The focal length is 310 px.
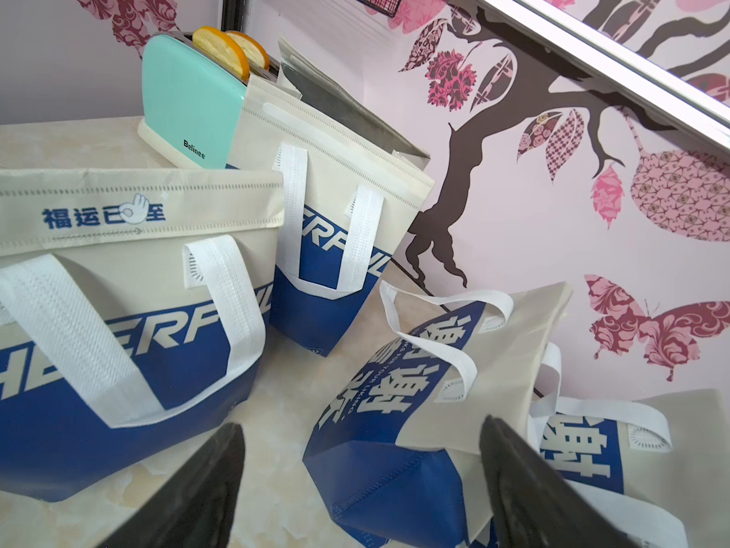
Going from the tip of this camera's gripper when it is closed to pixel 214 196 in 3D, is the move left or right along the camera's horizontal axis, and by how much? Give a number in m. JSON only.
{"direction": "left", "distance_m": 0.079}

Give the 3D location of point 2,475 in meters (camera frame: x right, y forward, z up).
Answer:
(-0.218, 0.186, -0.113)

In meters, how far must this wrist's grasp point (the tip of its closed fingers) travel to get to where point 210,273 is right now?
0.119

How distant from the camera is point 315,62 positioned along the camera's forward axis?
613 millimetres

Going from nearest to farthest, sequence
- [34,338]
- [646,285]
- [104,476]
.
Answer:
[34,338] < [104,476] < [646,285]

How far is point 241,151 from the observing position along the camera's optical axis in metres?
0.298

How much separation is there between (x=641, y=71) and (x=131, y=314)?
1.742 feet

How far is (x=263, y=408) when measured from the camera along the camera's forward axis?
373 millimetres

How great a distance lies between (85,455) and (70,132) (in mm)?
529

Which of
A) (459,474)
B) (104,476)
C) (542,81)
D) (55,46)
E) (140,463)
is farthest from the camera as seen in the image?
(55,46)

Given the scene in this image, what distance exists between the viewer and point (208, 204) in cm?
16.0

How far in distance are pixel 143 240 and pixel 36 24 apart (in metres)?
0.613

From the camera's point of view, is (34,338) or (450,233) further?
(450,233)

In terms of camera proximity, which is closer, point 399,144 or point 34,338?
point 34,338

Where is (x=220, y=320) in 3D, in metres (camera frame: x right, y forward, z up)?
(-0.085, 0.180, -0.025)

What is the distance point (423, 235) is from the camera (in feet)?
2.061

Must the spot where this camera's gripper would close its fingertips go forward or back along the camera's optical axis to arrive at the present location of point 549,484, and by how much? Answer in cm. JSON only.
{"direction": "back", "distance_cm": 2.7}

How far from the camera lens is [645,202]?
1.373 ft

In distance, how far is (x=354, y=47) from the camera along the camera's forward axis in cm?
55.6

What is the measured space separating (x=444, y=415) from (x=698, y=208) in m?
0.444

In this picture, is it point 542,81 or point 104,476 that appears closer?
point 104,476

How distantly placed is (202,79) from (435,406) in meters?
0.507

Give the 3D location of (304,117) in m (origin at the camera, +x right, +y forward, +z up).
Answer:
(-0.057, 0.283, 0.137)

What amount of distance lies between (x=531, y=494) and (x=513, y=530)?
18 mm

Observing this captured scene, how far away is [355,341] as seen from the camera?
0.485 m

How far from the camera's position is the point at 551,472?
0.073 m

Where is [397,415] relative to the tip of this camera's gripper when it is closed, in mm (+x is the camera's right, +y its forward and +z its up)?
(26, 147, -55)
